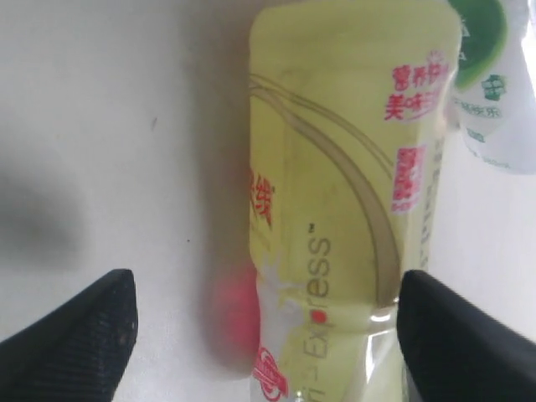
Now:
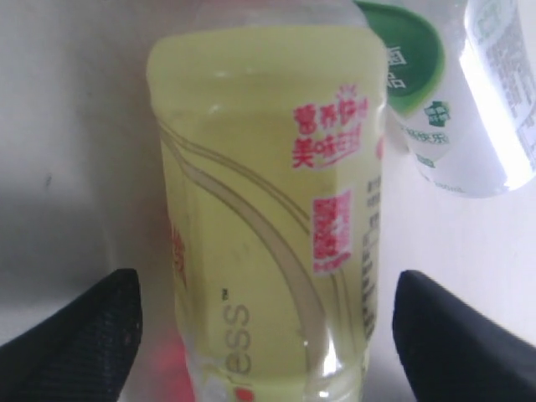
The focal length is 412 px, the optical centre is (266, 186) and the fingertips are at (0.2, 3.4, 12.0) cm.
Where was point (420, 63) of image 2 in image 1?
[482, 36]
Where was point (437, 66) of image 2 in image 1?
[499, 41]
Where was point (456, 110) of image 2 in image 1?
[512, 85]
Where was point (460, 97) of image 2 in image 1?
[517, 73]
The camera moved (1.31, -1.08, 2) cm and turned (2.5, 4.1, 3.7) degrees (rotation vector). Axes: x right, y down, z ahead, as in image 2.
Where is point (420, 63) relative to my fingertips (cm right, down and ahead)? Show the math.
In image 1: (482, 36)
Lens distortion: small
With the camera's turn undone = (482, 36) rotated by (-2.5, -4.1, -3.7) degrees = (434, 49)
Disparity in x = 434 - 420 = 14 px
Pixels from centre = 434 - 266 = 168 px
Depth = (focal length * move right - pixels from centre * move ahead) / disparity = (412 * 1.31 - 168 * 2) / 14 = (539.72 - 336) / 14 = 203.72 / 14 = 14.6 cm
Right of the camera = (x - centre x) * depth / focal length = (420 - 266) * 14.6 / 412 = 5.5 cm
Down from the camera = (y - centre y) * depth / focal length = (63 - 186) * 14.6 / 412 = -4.4 cm
From the fingertips = (right, down, depth) - fingertips = (5.5, -4.4, 14.6) - (0.2, 3.4, 12.0) = (5.3, -7.8, 2.6) cm
Between the fingers? no
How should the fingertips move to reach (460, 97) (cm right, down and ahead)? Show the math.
In image 1: (517, 73)
Lens distortion: small
With the camera's turn undone = (517, 73) rotated by (-2.5, -4.1, -3.7) degrees = (469, 82)
Disparity in y = 82 - 97 = -15 px
Pixels from centre = 82 - 186 = -104 px
Depth = (focal length * move down - pixels from centre * move ahead) / disparity = (412 * (-1.08) - (-104) * 2) / (-15) = (-444.96 - (-208)) / (-15) = -236.96 / (-15) = 15.8 cm
Right of the camera = (x - centre x) * depth / focal length = (460 - 266) * 15.8 / 412 = 7.4 cm
Down from the camera = (y - centre y) * depth / focal length = (97 - 186) * 15.8 / 412 = -3.4 cm
From the fingertips = (right, down, depth) - fingertips = (7.4, -3.4, 15.8) - (0.2, 3.4, 12.0) = (7.2, -6.8, 3.8) cm
Between the fingers? no
